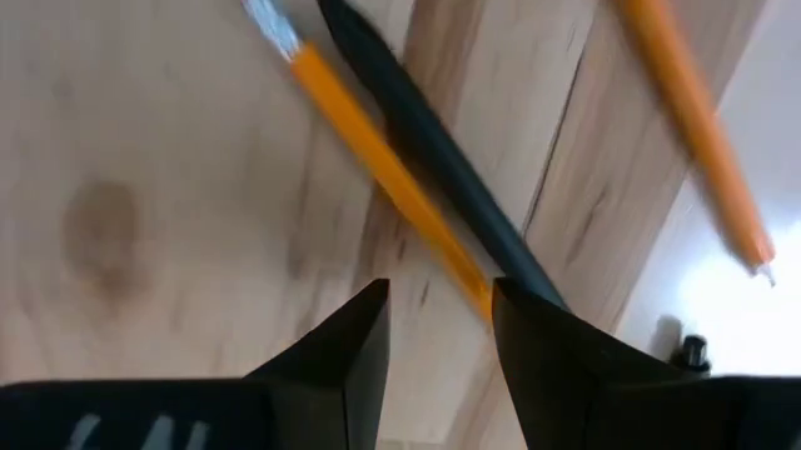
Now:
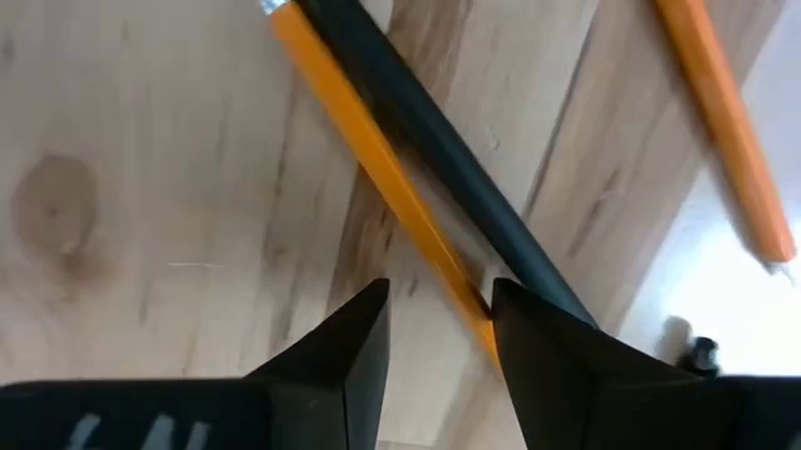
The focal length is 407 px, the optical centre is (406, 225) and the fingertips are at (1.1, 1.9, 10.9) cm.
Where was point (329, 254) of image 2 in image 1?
[348, 263]
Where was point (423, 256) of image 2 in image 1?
[435, 266]
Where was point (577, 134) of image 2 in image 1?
[571, 152]
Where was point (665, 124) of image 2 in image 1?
[650, 140]
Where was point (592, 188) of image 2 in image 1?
[586, 200]
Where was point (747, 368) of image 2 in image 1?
[740, 366]
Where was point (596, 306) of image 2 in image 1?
[593, 307]
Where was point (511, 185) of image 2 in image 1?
[511, 201]
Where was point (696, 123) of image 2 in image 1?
[677, 139]
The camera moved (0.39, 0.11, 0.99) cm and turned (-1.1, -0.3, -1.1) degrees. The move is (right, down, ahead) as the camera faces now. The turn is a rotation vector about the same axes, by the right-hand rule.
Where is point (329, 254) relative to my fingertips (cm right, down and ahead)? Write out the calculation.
Same point in image 1: (348, 263)
Lens distortion: small
Corrected for the turn = (348, 263) rotated by (1.1, 0.3, 1.1) degrees = (350, 254)
Parallax in x = 350 - 329 = 21 px
Pixels from centre = 350 - 406 = -56 px
Depth = (focal length * move right - pixels from centre * move ahead) / parallax = (407 * 0.39 - (-56) * 0.99) / 21 = (158.73 - (-55.44)) / 21 = 214.17 / 21 = 10.2 cm
Right of the camera = (x - centre x) * depth / focal length = (329 - 406) * 10.2 / 407 = -1.9 cm
Down from the camera = (y - centre y) * depth / focal length = (254 - 225) * 10.2 / 407 = 0.7 cm
From the fingertips = (right, down, depth) - fingertips = (-1.9, 0.7, 10.2) - (1.1, 1.9, 10.9) = (-3.0, -1.2, -0.7) cm
Would closing now pinch that exact spot? maybe
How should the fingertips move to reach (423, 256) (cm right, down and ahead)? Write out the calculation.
Same point in image 1: (435, 266)
Lens distortion: small
Corrected for the turn = (435, 266) rotated by (1.1, 0.3, 1.1) degrees = (436, 259)
Parallax in x = 436 - 423 = 13 px
Pixels from centre = 436 - 406 = 30 px
Depth = (focal length * move right - pixels from centre * move ahead) / parallax = (407 * 0.39 - 30 * 0.99) / 13 = (158.73 - 29.7) / 13 = 129.03 / 13 = 9.9 cm
Right of the camera = (x - centre x) * depth / focal length = (423 - 406) * 9.9 / 407 = 0.4 cm
Down from the camera = (y - centre y) * depth / focal length = (256 - 225) * 9.9 / 407 = 0.8 cm
From the fingertips = (right, down, depth) - fingertips = (0.4, 0.8, 9.9) - (1.1, 1.9, 10.9) = (-0.7, -1.1, -1.0) cm
Would closing now pinch that exact spot? maybe
